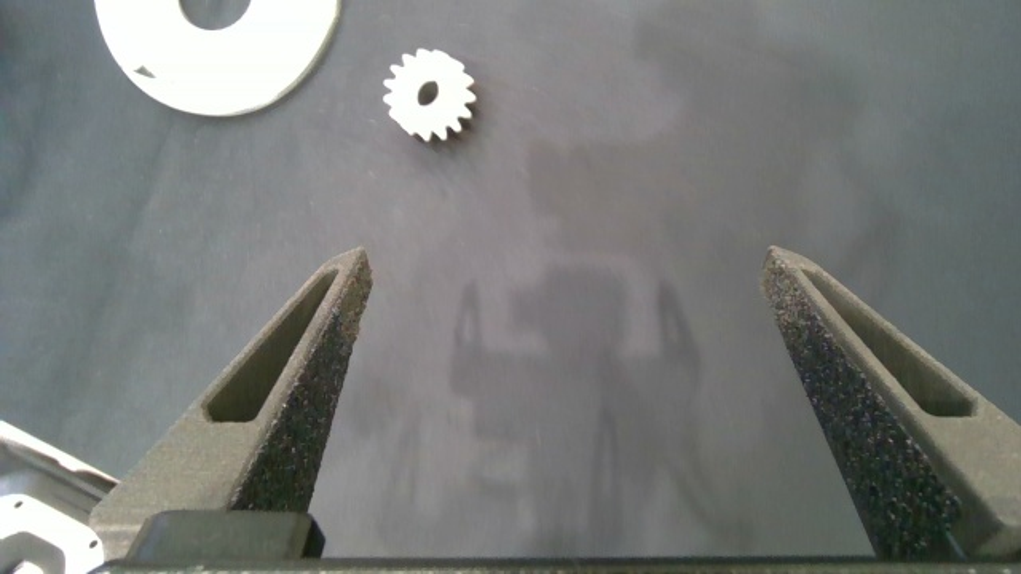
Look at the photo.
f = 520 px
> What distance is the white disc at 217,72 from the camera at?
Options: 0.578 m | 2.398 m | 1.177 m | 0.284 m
0.284 m
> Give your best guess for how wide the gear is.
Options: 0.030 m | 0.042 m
0.042 m
